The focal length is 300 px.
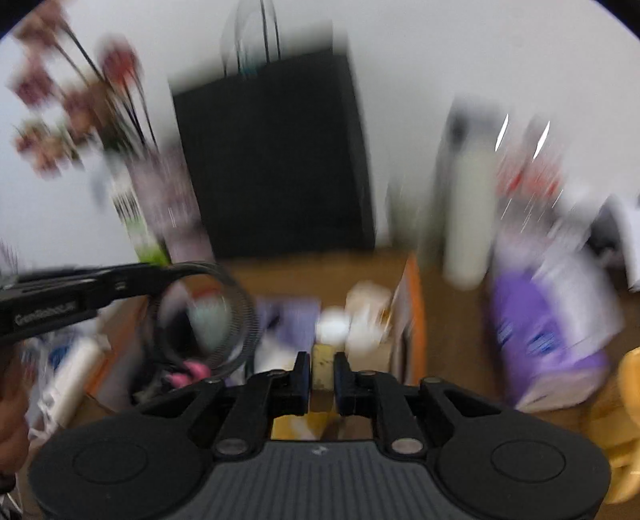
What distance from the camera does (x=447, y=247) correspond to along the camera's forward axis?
363 mm

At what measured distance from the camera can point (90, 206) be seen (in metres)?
0.617

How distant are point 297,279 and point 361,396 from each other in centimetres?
27.3

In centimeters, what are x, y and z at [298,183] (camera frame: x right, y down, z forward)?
(-2.9, -13.1, 35.6)

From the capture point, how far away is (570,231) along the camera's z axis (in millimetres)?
332

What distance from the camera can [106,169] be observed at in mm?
527

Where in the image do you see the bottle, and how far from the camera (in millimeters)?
(468, 212), 303 millimeters

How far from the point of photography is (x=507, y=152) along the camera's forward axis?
0.317m

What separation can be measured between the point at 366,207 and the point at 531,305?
229 mm

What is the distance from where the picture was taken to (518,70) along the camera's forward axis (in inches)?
10.11

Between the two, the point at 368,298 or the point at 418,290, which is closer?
the point at 418,290

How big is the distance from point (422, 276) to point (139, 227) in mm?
506

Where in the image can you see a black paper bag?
(276, 160)

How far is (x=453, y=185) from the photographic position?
29.9 centimetres

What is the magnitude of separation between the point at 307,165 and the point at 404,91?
0.180 meters

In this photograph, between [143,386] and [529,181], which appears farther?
[529,181]

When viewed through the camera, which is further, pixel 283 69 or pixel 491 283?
pixel 491 283

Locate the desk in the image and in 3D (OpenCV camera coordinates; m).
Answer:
[320,272], at (-0.001, -0.018, 0.347)

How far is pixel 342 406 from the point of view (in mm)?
91

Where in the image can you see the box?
(405, 333)

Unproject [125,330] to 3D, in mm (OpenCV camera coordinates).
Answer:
(-329, 70, 419)

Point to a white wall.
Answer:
[480, 52]
